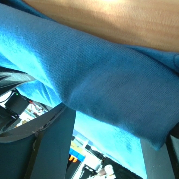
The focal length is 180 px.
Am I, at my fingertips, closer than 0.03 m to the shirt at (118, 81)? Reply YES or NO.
NO

